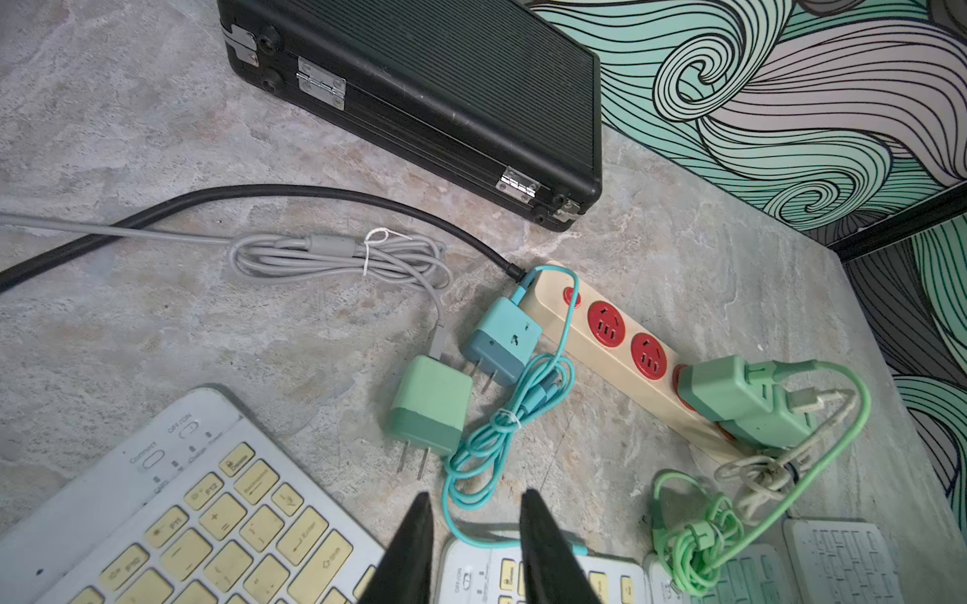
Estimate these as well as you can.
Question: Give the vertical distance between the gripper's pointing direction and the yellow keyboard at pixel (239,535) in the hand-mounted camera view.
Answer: Down by 76 mm.

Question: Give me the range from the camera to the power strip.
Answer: 268 mm.

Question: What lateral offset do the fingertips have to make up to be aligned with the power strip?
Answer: Right by 105 mm.

